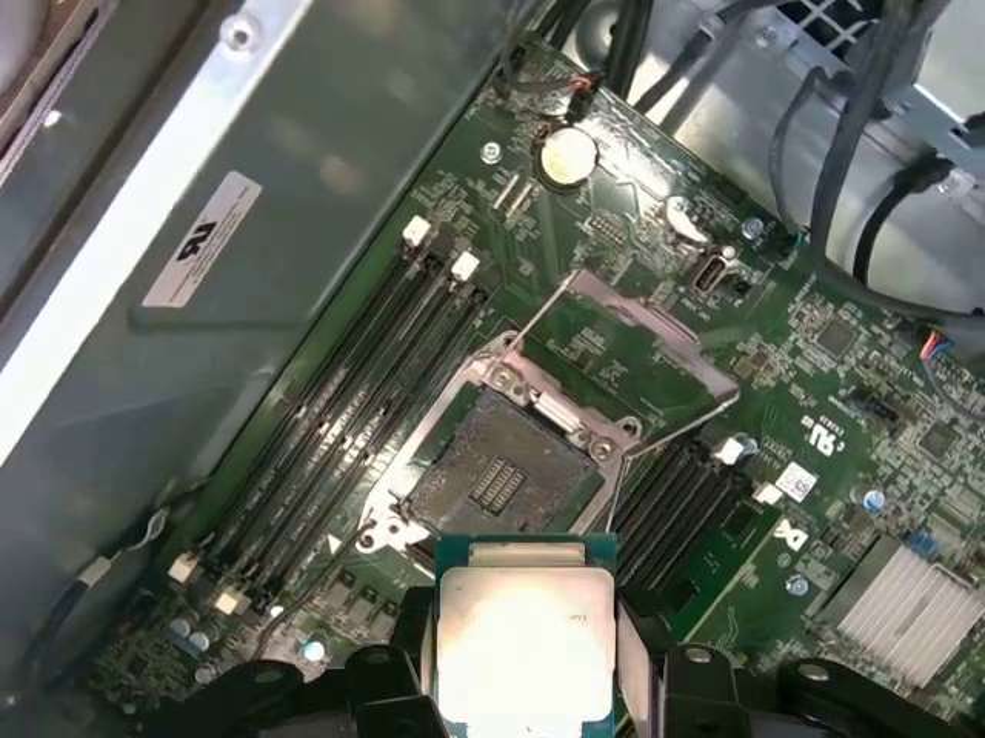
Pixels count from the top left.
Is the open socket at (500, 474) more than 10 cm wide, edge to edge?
no
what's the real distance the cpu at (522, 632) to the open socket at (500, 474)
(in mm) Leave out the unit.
88
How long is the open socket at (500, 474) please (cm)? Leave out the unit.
13.0
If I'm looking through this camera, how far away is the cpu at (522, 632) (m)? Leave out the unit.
0.150
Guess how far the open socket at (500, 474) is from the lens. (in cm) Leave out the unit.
23.4
